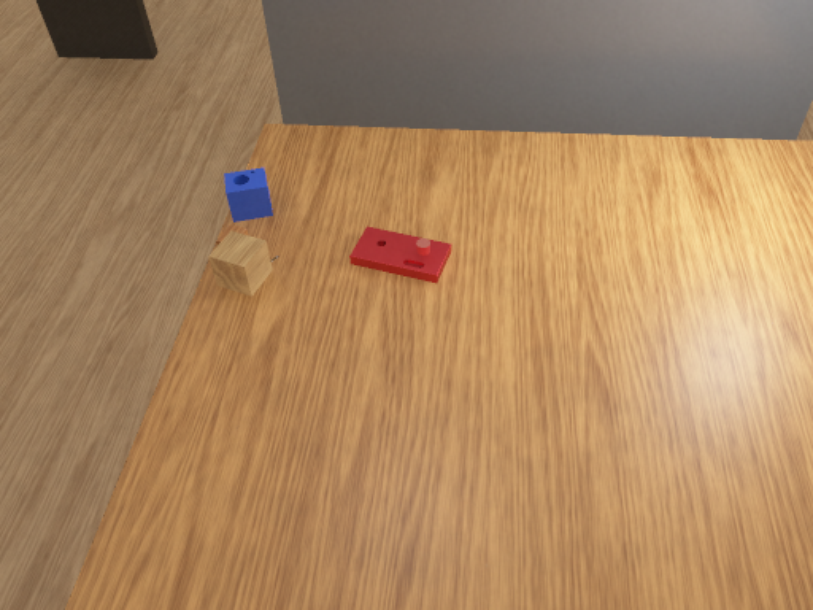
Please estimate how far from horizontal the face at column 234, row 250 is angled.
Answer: 0°
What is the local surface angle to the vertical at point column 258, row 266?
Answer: 1°
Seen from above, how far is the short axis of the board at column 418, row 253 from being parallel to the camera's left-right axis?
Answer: 69°
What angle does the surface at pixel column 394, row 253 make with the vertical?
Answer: 90°
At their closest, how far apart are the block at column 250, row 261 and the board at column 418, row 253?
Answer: 0.122 m
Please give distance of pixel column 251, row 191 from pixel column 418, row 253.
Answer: 0.296 m
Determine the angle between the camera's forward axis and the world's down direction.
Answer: 43°
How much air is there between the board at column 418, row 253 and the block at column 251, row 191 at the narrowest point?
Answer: 0.170 m
